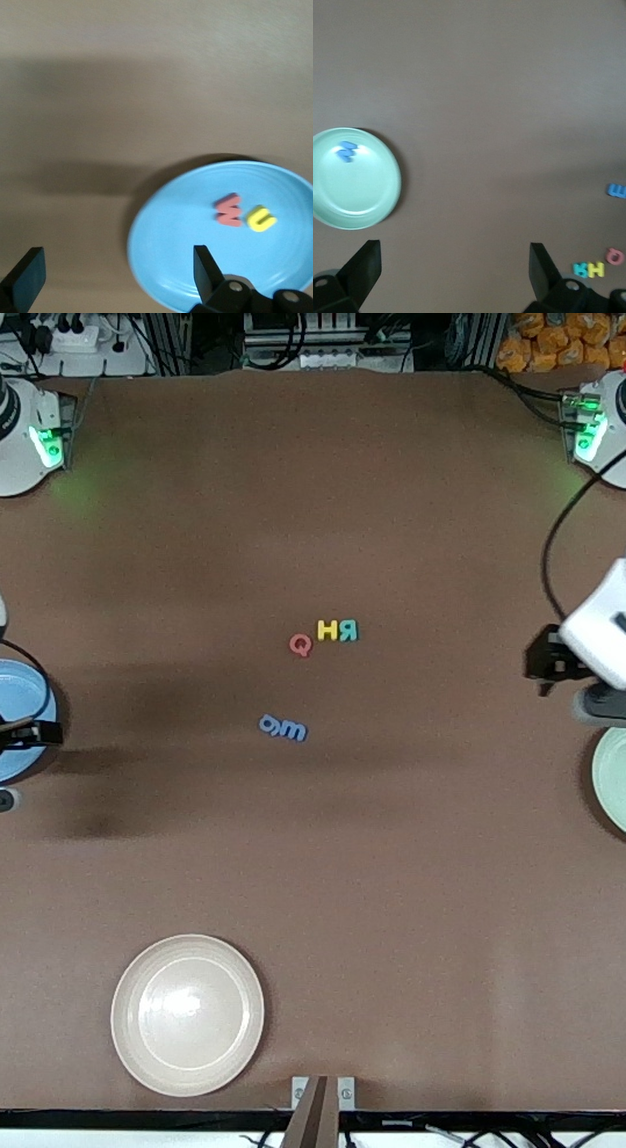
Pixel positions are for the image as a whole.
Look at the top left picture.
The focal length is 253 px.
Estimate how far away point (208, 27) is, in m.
0.20
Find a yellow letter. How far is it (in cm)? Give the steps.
Pixel: (261, 219)
Opposite edges: (250, 228), (269, 211)
Size in pixels = sqrt((269 - 250)^2 + (228 - 211)^2) = 25 px
True size: about 2.5 cm
Depth = focal length * true size / size in pixels = 253 * 2.5 / 25 = 25.3 cm
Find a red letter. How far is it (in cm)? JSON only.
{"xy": [228, 210], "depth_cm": 24.9}
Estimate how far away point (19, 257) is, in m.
0.30
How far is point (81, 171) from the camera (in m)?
0.25
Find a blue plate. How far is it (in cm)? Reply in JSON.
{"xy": [291, 273], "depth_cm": 26.8}
